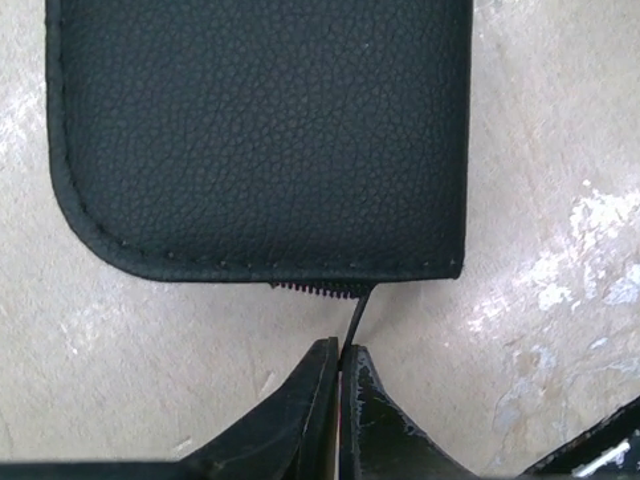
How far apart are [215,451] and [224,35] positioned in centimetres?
10.1

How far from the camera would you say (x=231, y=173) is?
14.2cm

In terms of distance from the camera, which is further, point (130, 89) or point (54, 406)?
point (54, 406)

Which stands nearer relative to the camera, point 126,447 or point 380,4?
point 380,4

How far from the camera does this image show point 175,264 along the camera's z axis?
14.3cm

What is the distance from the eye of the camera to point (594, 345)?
6.01 inches

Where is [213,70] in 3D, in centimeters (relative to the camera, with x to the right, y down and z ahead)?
(-2.5, -4.1, 14.2)

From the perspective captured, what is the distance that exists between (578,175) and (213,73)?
0.098 m

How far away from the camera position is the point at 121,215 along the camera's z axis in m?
0.144

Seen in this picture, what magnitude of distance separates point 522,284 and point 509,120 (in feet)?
0.147

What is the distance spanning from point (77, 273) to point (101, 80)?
0.171 feet

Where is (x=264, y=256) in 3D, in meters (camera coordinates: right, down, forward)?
(-0.013, 0.004, 0.142)

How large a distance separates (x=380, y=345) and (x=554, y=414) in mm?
54

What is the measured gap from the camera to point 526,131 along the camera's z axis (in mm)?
149

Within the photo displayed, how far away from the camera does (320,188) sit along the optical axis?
0.142m

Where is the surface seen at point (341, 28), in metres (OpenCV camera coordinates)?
(0.005, -0.052, 0.141)

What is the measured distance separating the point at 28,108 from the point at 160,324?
0.066 m

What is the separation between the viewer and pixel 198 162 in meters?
0.143

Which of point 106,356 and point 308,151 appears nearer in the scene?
point 308,151

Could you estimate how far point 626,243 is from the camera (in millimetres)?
150

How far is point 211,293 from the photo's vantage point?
0.158 meters
